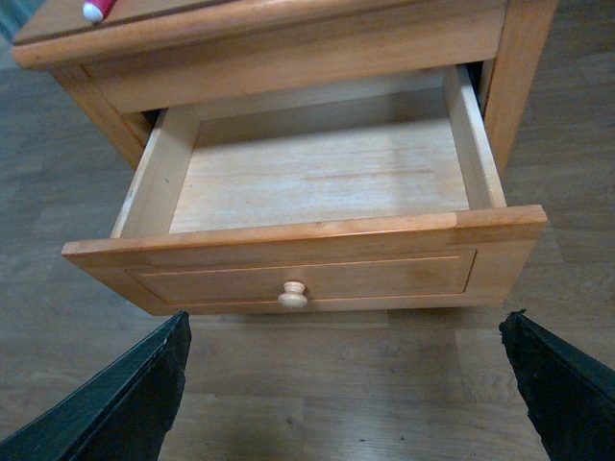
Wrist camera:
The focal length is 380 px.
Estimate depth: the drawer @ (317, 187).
Around 0.433 m.
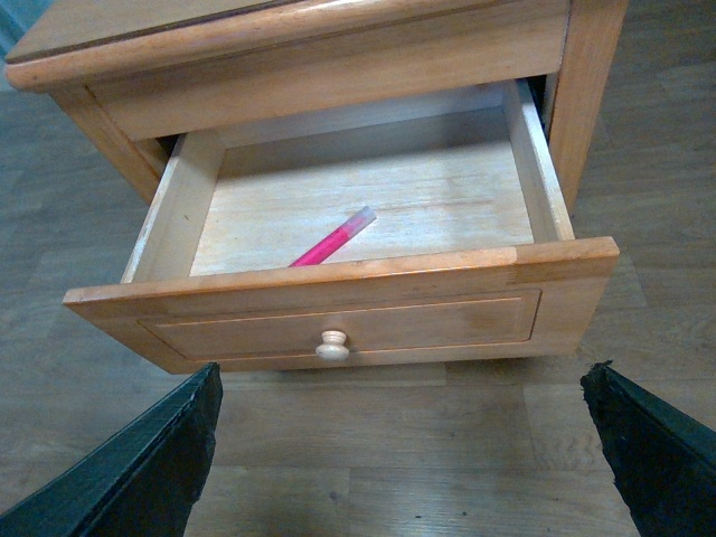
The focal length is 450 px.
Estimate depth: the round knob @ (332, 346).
Around 0.321 m.
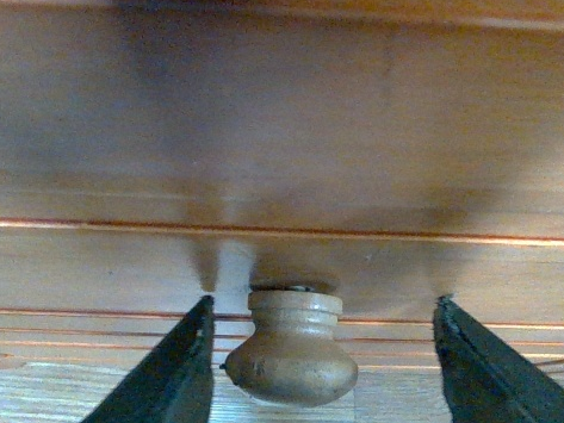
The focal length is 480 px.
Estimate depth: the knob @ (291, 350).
Around 0.089 m.
